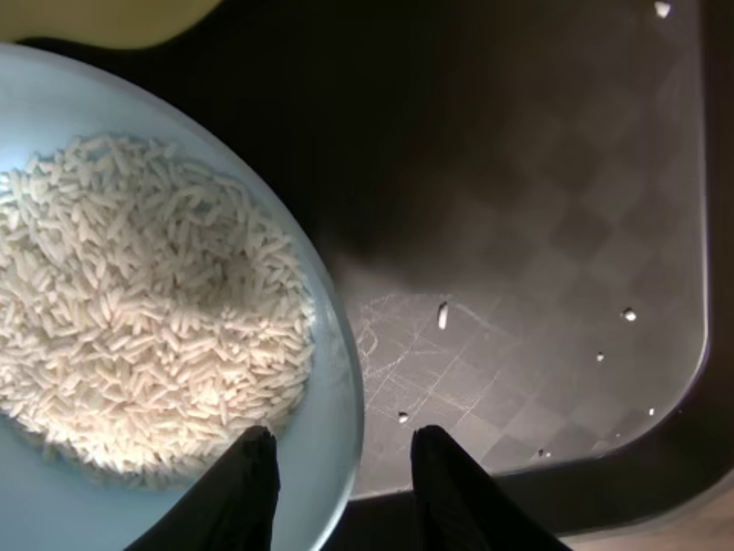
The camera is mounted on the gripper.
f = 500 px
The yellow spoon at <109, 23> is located 0.097 m from the end effector's fingertips.
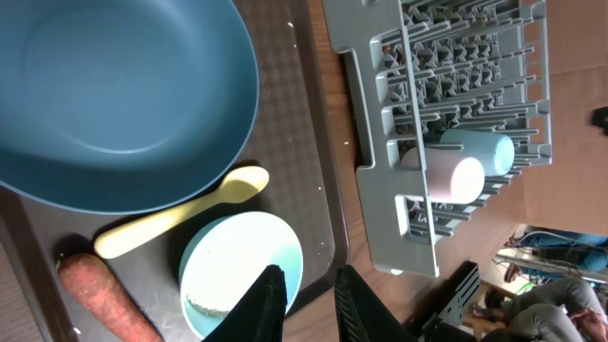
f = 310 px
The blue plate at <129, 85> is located 0.236 m from the end effector's fingertips.
